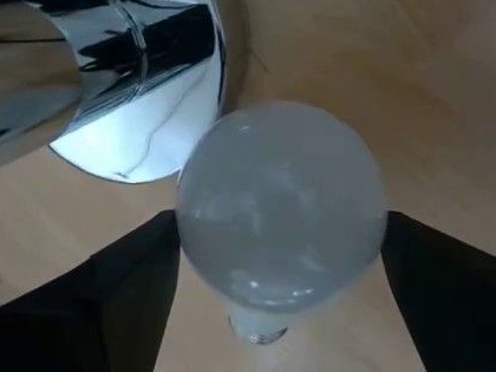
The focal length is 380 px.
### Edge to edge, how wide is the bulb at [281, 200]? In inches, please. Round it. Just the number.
2

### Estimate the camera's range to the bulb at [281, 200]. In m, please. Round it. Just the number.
0.09

